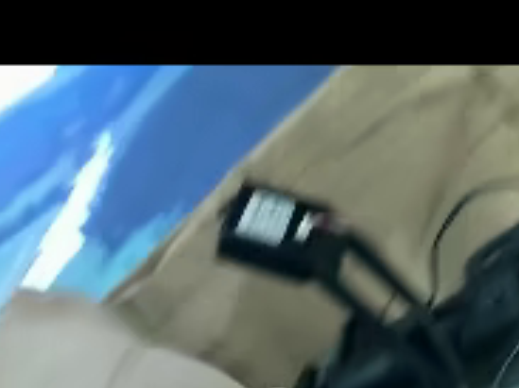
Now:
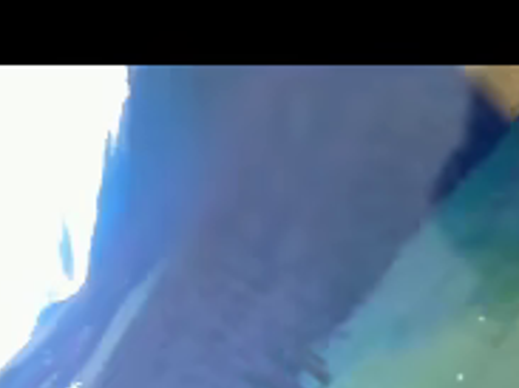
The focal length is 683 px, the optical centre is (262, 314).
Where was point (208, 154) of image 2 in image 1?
out of view
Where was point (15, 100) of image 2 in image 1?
out of view
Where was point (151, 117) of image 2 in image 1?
out of view
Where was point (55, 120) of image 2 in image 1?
out of view
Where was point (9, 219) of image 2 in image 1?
out of view
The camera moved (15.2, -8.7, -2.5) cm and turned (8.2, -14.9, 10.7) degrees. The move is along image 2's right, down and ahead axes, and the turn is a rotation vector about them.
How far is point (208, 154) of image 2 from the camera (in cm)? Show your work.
In image 1: out of view, so can't triangulate
Estimated depth: about 56.0 cm
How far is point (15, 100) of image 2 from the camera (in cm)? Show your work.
In image 1: out of view, so can't triangulate
Estimated depth: about 61.5 cm
